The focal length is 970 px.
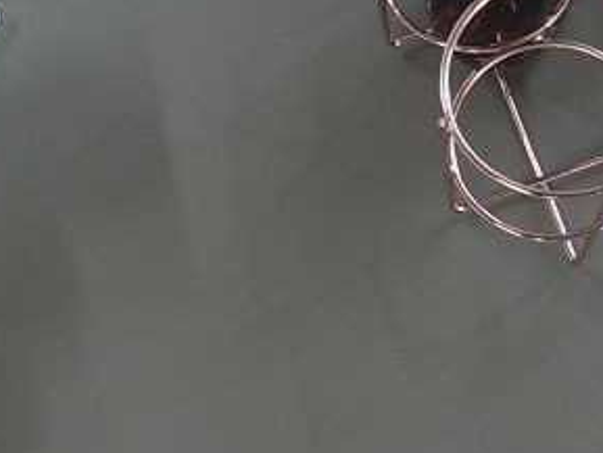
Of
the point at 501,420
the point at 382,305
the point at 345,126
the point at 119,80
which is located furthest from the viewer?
the point at 119,80

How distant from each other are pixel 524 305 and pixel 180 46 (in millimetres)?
223

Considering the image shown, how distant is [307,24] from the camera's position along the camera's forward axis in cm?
51.1

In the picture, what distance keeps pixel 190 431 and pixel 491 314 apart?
0.496 ft

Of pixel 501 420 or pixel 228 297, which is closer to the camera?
pixel 501 420

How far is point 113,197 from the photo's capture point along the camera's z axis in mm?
507

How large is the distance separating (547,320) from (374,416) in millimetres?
92

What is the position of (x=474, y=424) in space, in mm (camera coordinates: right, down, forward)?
(78, 90, 430)

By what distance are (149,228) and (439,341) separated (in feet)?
0.511

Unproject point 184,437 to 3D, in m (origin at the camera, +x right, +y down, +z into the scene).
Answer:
(-0.055, 0.099, 0.461)

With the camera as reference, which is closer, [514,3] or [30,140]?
[514,3]

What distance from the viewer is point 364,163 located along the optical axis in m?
0.481

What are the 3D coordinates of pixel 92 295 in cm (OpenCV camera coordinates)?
(-10.1, 3.4, 49.3)

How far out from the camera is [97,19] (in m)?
0.540

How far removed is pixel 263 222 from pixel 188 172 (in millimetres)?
48

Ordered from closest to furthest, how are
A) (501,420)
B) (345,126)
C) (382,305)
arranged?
(501,420) < (382,305) < (345,126)

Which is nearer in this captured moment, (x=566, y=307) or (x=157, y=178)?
(x=566, y=307)

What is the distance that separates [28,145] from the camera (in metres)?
0.526

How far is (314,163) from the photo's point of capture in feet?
1.599

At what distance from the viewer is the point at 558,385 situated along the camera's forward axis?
1.399 feet

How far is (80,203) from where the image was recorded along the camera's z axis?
0.510 metres

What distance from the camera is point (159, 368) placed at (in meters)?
0.474

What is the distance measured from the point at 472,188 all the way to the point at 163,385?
0.573ft
